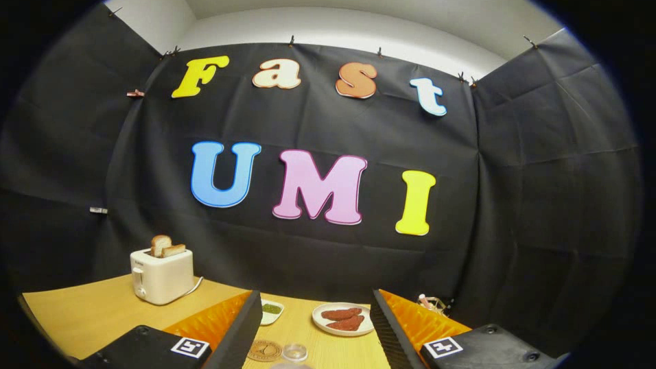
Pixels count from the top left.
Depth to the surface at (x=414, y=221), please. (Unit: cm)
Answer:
About 81.3 centimeters.
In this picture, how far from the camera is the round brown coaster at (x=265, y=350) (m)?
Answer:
About 0.314 meters.
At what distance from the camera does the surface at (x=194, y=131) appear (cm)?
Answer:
About 87.0 centimeters.
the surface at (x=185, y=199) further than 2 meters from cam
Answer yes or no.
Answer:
No.
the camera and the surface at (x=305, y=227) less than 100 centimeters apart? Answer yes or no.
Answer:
Yes.
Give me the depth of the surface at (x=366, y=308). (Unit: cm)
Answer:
About 56.8 centimeters.
